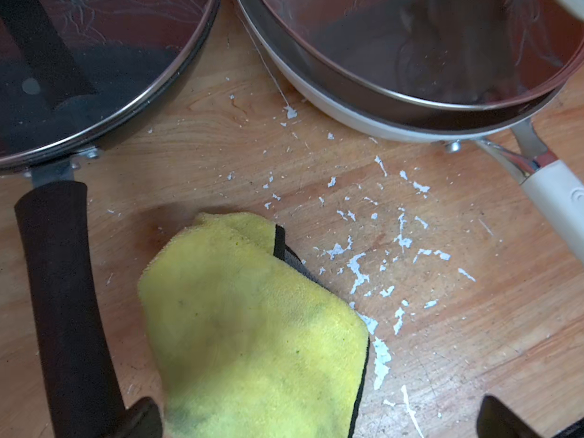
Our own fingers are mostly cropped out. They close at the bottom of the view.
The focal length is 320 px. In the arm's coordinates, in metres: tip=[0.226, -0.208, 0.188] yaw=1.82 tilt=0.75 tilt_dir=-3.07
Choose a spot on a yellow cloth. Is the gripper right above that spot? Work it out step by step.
Yellow cloth: at (259, 342)
Going straight down, the gripper lands at: (287, 363)
Offset right in the image ≈ -0.019 m
Offset up in the image ≈ 0.013 m
Image right, in the arm's axes = (cos(yaw), sin(yaw)) = (cos(1.82), sin(1.82)) = (-0.247, 0.969)
Image up, in the arm's axes = (-sin(yaw), cos(yaw)) = (-0.969, -0.247)
Move = offset right × image right + offset up × image up = -0.019 × (-0.247, 0.969) + 0.013 × (-0.969, -0.247) = (-0.008, -0.022) m
Goal = tip + move = (0.226, -0.208) + (-0.008, -0.022) = (0.218, -0.230) m
Distance to move = √((-0.008)² + (-0.022)²) = 0.023 m
Lined up (within 0.02 m)? 0.023 ≥ 0.02, so no
